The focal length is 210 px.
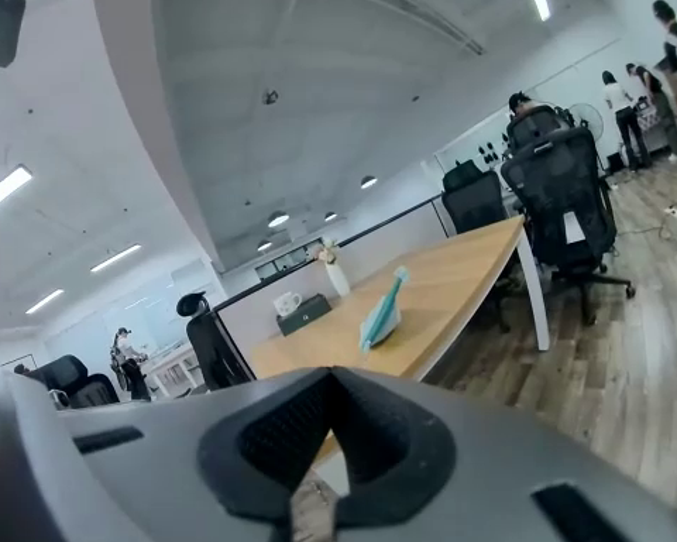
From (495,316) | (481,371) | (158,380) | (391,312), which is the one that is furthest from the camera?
(158,380)

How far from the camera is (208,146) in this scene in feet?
9.334

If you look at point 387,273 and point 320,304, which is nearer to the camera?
point 320,304

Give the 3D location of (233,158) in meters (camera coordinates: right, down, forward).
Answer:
(-1.999, -2.126, 3.468)

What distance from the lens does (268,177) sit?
4641 millimetres

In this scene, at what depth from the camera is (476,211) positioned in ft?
4.746

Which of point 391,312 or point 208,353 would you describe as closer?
point 391,312

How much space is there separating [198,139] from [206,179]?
1.126m

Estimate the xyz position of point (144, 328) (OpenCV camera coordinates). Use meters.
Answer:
(-4.527, 1.407, 3.850)

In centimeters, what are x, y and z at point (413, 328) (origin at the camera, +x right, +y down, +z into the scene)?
(17.3, 13.2, 46.8)

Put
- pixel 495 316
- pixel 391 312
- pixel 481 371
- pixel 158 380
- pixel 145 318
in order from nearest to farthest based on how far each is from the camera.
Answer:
pixel 391 312
pixel 481 371
pixel 495 316
pixel 158 380
pixel 145 318

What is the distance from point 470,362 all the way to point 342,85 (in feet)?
13.780

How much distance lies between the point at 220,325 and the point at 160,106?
49.05 inches

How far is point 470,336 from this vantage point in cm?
140.5

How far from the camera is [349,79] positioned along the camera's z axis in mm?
2830

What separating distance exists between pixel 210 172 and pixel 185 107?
1.624 meters

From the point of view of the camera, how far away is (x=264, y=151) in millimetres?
3729

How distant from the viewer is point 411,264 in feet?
3.439

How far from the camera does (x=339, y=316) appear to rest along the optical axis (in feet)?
2.724

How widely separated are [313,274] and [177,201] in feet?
5.701

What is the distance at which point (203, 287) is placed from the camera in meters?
4.684

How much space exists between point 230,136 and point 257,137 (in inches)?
20.25
